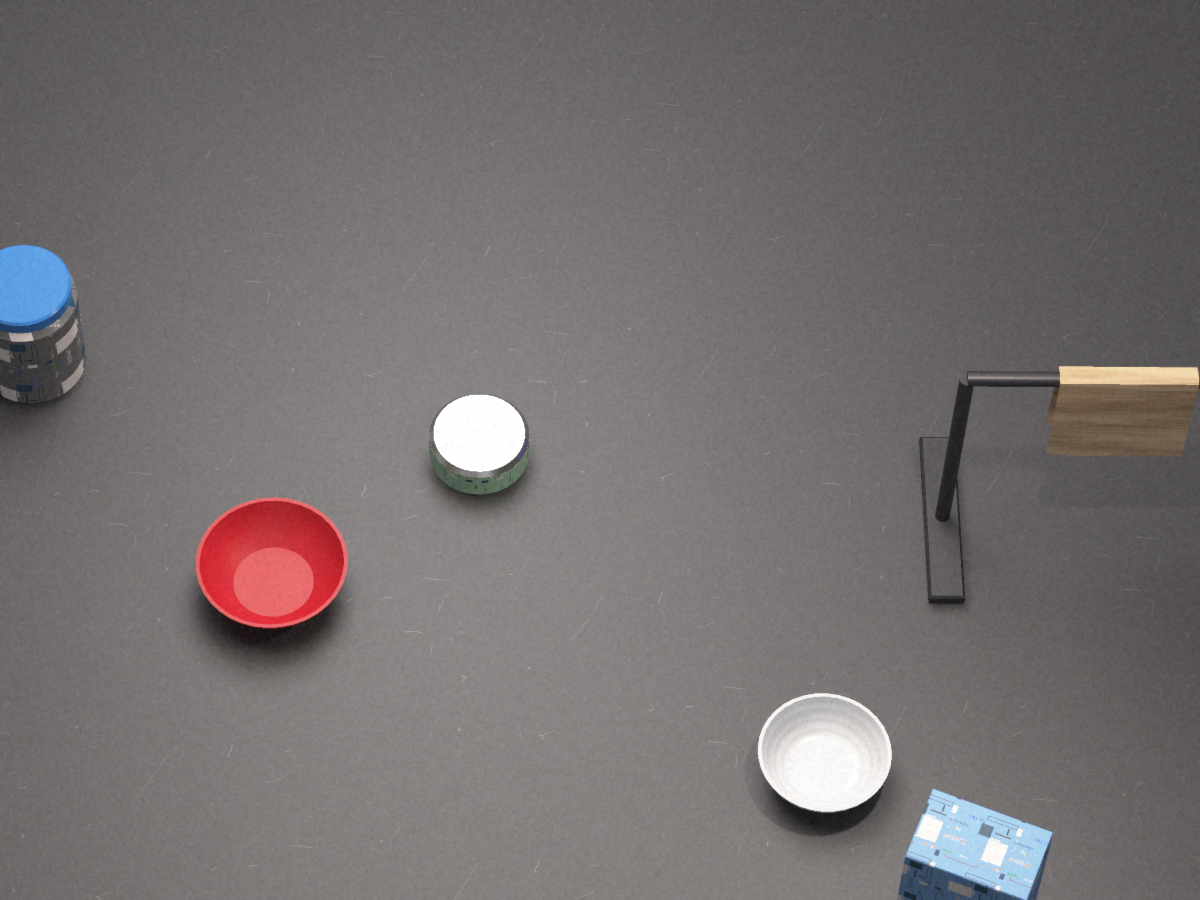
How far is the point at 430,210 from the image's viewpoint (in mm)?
3636

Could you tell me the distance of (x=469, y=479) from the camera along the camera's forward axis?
11.330ft

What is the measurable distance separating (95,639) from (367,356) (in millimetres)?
358

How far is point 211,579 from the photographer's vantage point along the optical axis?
340.3cm

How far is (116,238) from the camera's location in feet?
11.848

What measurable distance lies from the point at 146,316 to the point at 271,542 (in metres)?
0.261

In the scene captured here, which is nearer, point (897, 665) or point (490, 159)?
point (897, 665)

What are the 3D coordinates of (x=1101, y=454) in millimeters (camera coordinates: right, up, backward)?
(411, -4, -3361)

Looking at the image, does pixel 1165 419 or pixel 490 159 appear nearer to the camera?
pixel 1165 419

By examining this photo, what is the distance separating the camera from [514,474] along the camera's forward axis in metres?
3.469

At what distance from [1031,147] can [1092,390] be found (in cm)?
46.1

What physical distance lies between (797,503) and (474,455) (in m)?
0.277

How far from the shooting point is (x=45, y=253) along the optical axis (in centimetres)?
345.5

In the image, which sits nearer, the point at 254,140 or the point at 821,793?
the point at 821,793

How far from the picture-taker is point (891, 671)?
339.5cm

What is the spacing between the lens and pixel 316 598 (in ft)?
11.178

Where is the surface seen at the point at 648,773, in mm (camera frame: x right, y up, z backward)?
(39, -263, -3338)
